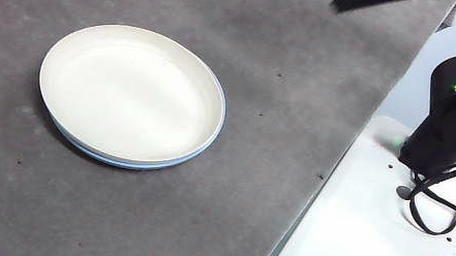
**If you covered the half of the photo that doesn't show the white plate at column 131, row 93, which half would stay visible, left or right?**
Left.

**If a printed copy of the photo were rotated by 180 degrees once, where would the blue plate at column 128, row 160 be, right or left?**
Right.

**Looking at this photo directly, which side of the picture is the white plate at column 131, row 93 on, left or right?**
Left.

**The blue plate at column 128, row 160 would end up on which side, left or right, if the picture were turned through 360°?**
Left.

